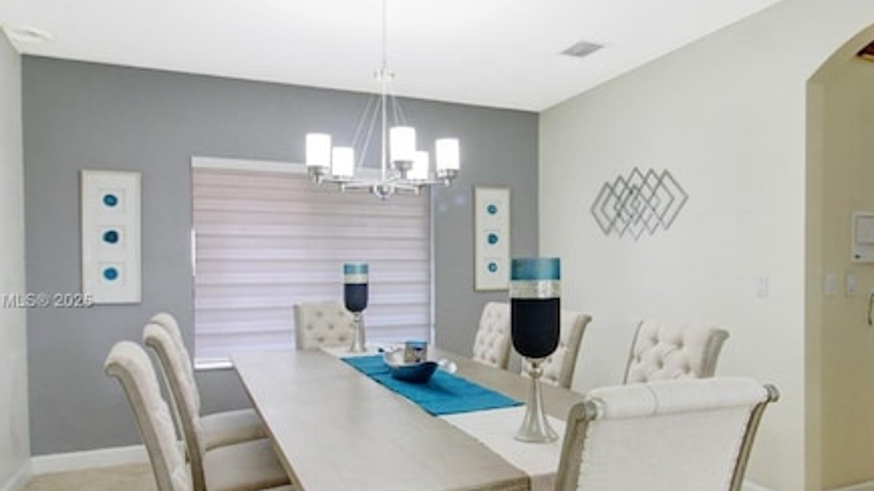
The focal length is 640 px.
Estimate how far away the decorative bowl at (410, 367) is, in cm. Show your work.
Endpoints: (382, 361), (438, 366)
Real size ≈ 24.1 cm
Size in pixels = √((438 − 382)² + (366 − 361)²) = 56 px
Depth = focal length × real size ÷ size in pixels = 640 × 24.1 ÷ 56 = 275.4 cm
